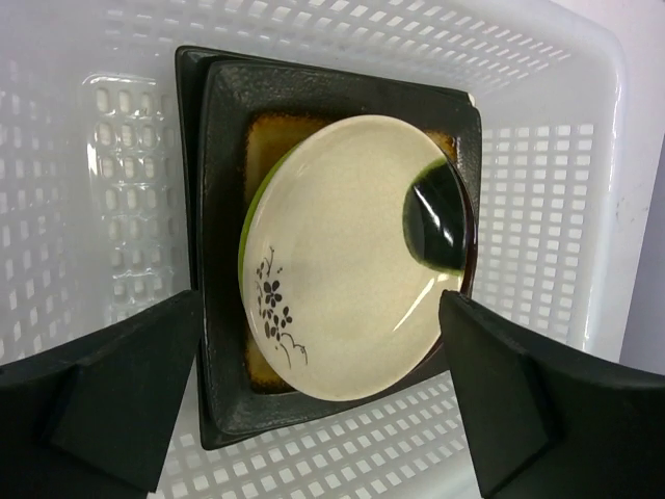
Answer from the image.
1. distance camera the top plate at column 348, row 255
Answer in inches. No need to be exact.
The top plate at column 348, row 255 sits about 9 in away.
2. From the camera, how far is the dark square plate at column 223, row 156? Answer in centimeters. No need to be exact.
It's about 18 cm away.
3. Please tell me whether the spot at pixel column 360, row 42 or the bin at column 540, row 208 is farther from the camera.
The bin at column 540, row 208, by depth.
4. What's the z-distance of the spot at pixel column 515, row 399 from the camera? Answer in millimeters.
Roughly 87 mm.
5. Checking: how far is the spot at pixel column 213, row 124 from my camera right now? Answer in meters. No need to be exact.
Depth: 0.18 m.
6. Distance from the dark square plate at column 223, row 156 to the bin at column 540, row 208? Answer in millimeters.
Best guess: 234 mm.
